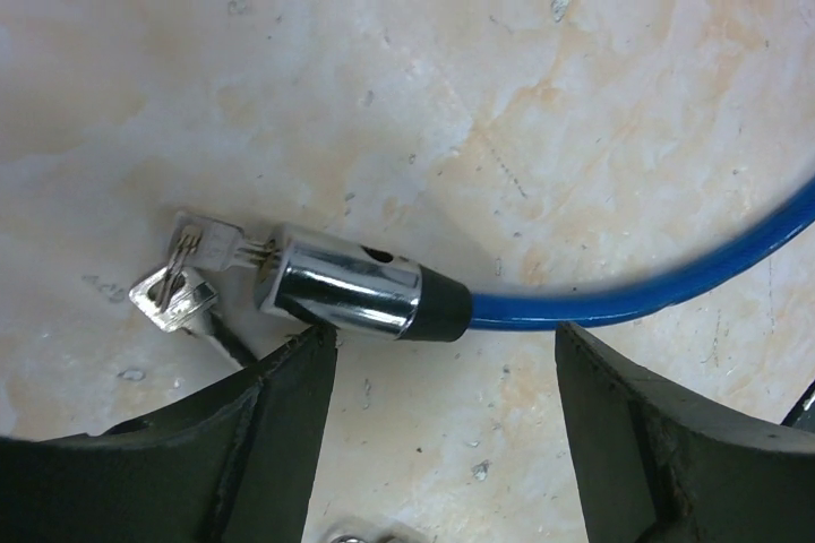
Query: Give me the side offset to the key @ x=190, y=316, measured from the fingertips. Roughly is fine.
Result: Around 7 cm to the left.
